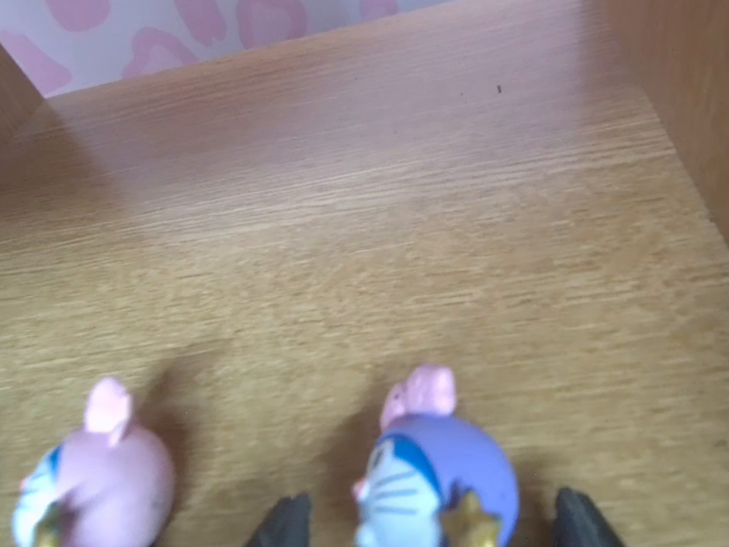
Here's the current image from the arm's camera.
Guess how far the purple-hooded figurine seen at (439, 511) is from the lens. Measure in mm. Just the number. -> 85
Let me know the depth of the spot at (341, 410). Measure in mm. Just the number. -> 134
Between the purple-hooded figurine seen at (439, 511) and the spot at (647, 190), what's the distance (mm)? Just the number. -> 107
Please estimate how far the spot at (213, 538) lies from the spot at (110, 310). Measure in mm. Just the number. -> 88
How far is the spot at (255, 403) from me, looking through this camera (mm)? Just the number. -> 144
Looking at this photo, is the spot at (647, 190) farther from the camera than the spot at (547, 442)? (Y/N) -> Y
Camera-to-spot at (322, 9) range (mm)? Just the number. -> 425
